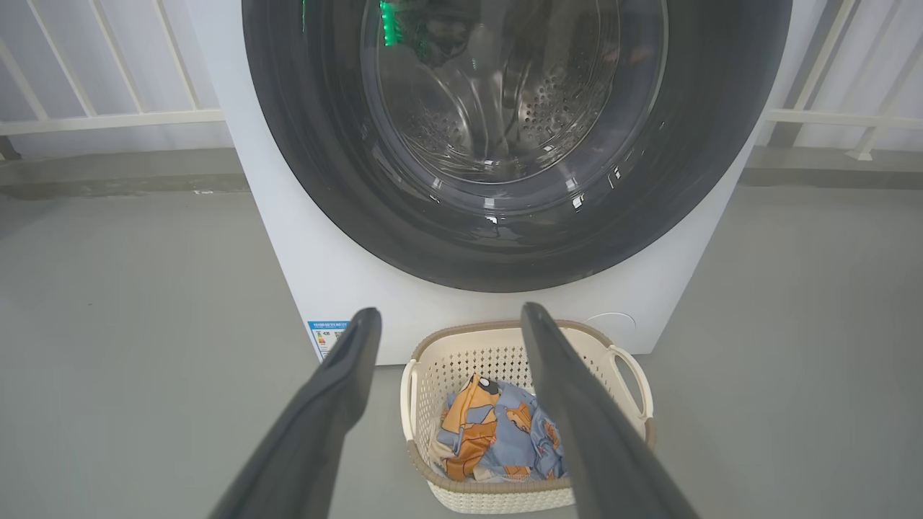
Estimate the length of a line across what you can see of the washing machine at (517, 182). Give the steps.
Actual size ~ 55.7 cm
Opposite edges: (249, 182), (735, 182)
Apparent size = 735 - 249 = 486 px
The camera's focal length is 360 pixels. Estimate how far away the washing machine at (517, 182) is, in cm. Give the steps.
Depth = focal length * actual size / apparent size = 360 * 55.7 / 486 = 41.3 cm
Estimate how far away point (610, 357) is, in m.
0.480
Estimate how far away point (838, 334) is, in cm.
66.4
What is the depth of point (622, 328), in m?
0.565
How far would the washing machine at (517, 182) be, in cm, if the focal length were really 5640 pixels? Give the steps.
Depth = focal length * actual size / apparent size = 5640 * 55.7 / 486 = 646.4 cm
